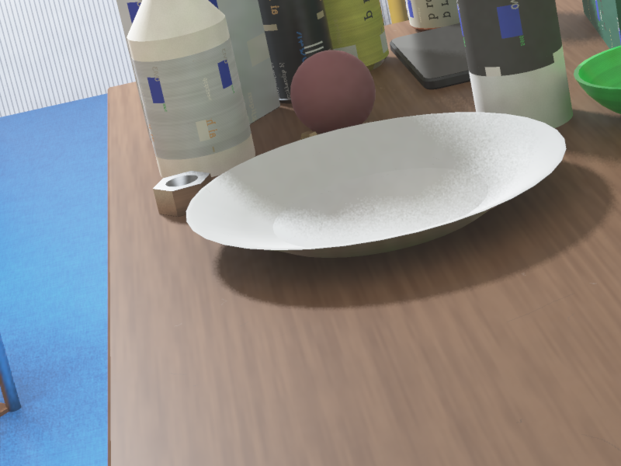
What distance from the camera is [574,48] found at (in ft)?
4.099

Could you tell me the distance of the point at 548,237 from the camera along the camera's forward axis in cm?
90.6

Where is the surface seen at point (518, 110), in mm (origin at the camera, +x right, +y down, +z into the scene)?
(129, -76, 1073)

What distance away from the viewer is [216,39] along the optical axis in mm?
1112

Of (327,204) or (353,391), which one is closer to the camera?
(353,391)

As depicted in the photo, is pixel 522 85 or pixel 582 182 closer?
pixel 582 182

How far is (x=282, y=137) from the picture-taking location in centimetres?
118.5

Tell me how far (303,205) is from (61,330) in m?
1.733

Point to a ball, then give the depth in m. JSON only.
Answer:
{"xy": [332, 92], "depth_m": 1.128}

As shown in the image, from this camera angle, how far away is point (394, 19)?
279.9 cm

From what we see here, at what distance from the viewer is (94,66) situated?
4116mm

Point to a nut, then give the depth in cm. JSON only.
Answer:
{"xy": [178, 192], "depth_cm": 106.1}

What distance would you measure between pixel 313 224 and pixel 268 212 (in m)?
0.040

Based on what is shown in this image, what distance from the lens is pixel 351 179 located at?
105.3 centimetres

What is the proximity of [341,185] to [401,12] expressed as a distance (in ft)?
5.848

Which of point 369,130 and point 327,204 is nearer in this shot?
point 327,204

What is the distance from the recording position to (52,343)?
2660mm

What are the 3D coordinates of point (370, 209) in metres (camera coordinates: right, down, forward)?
(0.034, -0.014, 0.993)

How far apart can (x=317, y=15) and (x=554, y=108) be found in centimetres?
23.6
